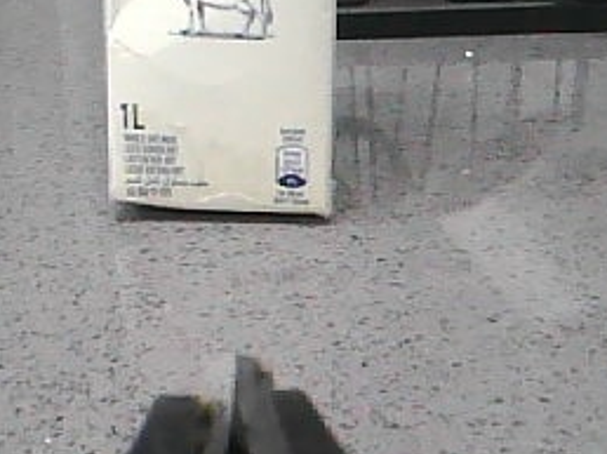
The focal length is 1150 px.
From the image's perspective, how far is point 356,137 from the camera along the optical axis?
463 mm

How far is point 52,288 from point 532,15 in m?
0.349

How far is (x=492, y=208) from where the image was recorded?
15.57 inches

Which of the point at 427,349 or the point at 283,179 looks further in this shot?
the point at 283,179

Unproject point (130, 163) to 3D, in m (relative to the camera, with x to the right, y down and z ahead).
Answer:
(-0.057, -0.021, 0.374)

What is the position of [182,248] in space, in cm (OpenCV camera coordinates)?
(-3.9, 0.7, 36.6)

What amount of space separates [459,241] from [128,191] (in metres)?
0.109

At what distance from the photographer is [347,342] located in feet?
1.024

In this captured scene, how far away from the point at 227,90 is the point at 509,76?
0.208m

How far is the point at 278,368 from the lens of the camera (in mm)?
300

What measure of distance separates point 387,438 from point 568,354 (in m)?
0.063

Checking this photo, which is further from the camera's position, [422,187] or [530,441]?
[422,187]

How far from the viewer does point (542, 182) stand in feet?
1.370

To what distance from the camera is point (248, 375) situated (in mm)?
277

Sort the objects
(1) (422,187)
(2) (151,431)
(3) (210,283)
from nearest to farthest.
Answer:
(2) (151,431) → (3) (210,283) → (1) (422,187)

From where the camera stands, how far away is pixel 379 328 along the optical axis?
1.046 ft

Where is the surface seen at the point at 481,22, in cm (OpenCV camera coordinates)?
(9.1, -10.6, 60.2)

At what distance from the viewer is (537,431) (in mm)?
275

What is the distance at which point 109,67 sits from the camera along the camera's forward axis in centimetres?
36.3

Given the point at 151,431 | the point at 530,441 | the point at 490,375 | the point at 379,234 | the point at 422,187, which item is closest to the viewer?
the point at 151,431

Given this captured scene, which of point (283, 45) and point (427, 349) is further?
point (283, 45)

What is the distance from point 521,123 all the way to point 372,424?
230 mm

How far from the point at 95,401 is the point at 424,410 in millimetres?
81
